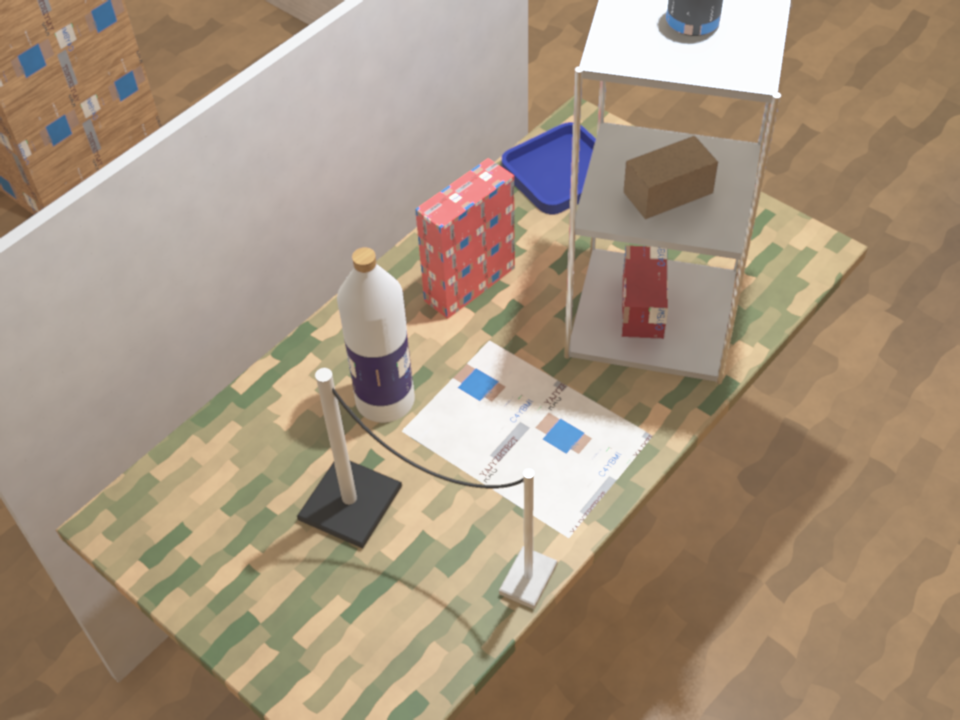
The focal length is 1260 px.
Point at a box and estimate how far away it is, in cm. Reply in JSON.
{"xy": [467, 237], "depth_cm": 186.5}
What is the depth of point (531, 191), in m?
2.094
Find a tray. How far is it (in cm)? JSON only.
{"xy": [549, 167], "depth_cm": 215.9}
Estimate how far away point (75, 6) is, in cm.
275.2
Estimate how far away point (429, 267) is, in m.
1.900
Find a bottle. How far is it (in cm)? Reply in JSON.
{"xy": [376, 340], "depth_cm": 169.3}
